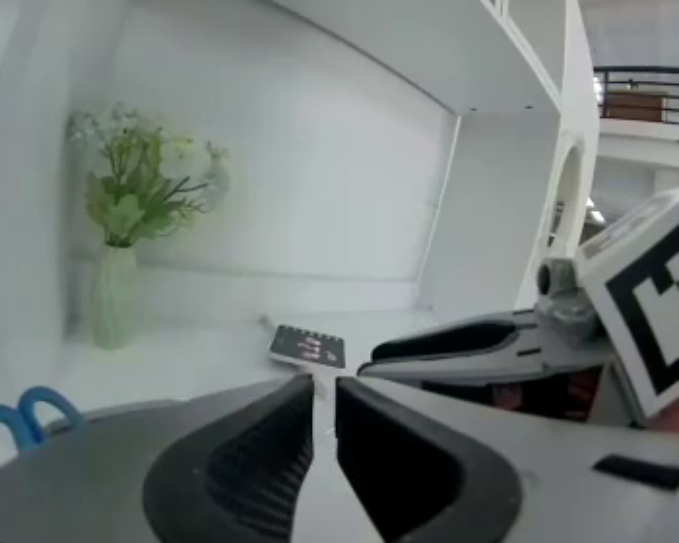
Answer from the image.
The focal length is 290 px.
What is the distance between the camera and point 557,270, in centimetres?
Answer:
14 cm
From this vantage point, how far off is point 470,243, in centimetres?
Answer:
62 cm
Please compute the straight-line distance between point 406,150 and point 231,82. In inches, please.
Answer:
15 in
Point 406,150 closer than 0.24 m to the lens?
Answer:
nope
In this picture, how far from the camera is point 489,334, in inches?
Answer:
7 in
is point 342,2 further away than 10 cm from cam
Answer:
yep
